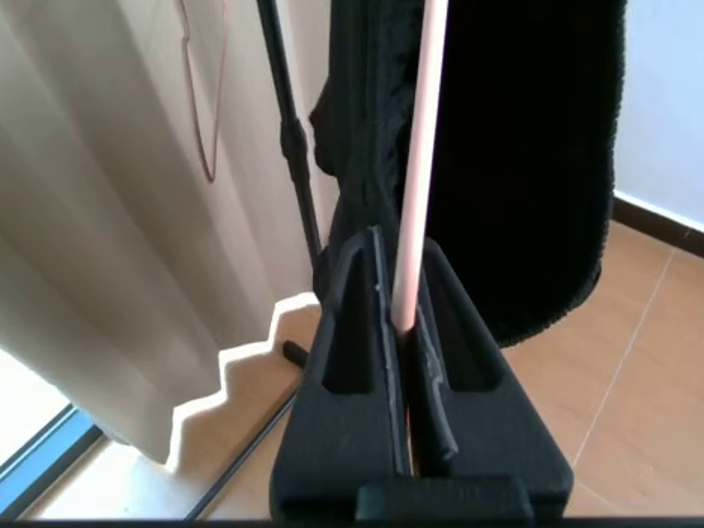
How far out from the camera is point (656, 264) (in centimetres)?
142.5

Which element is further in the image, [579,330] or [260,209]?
[579,330]

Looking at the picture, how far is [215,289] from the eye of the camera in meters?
1.018

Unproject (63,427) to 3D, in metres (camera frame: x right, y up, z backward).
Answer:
(-0.707, -0.403, -1.185)

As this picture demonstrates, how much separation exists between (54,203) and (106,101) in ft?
0.515

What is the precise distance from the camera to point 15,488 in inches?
43.36

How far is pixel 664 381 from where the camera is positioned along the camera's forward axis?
1198 mm

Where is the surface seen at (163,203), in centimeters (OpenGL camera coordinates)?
(-31.0, 9.9, -80.2)

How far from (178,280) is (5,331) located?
303mm

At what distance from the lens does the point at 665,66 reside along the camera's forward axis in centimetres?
114.5

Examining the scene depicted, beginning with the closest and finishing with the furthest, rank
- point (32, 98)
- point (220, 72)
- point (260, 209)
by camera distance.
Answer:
point (32, 98)
point (220, 72)
point (260, 209)

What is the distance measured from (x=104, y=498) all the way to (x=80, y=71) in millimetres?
975

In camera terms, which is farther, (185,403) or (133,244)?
(185,403)

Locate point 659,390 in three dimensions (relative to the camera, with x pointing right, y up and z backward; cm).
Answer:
(75.9, -31.2, -118.6)

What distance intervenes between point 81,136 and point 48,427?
0.872 metres

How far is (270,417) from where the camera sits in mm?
1211

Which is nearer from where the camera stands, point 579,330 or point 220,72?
point 220,72

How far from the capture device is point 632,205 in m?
1.425

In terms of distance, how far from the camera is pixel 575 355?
126.6 cm

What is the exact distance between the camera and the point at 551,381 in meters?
1.227

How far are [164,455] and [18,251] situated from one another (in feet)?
2.142

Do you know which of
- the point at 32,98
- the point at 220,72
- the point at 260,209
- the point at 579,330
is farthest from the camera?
the point at 579,330

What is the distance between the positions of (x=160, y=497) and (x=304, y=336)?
1.691 ft
